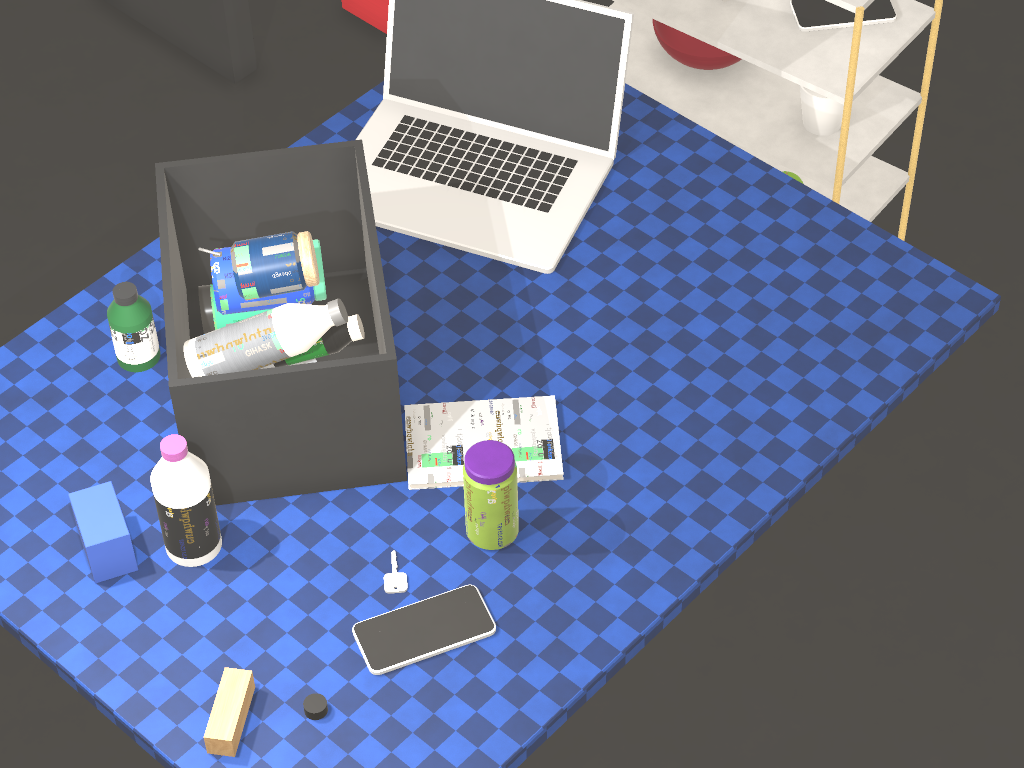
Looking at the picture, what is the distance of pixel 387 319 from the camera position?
8.320 ft

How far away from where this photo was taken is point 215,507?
2551 millimetres

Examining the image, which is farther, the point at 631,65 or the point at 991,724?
the point at 631,65

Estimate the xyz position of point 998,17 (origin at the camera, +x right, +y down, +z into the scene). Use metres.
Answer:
(0.969, -0.730, 4.347)

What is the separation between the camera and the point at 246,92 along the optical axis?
423.7 centimetres

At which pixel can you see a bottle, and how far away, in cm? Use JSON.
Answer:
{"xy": [185, 504], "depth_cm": 249.1}

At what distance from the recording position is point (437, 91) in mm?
3074

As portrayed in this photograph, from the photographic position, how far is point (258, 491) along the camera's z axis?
263.0 centimetres

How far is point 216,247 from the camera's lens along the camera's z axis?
9.286 feet

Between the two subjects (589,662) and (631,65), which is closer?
(589,662)

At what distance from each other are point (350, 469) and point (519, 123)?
66.3cm

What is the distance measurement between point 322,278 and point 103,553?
1.466ft

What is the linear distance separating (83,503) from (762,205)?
1.015 m

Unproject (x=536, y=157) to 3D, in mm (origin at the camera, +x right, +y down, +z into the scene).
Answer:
(34, -314, 3025)

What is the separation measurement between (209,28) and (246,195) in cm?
151.0

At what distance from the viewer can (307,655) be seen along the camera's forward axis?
248.9 centimetres

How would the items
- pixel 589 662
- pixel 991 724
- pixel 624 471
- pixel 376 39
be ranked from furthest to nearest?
pixel 376 39 → pixel 991 724 → pixel 624 471 → pixel 589 662

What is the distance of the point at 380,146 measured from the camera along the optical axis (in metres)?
3.046

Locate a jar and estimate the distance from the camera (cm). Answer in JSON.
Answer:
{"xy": [274, 265], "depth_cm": 263.2}
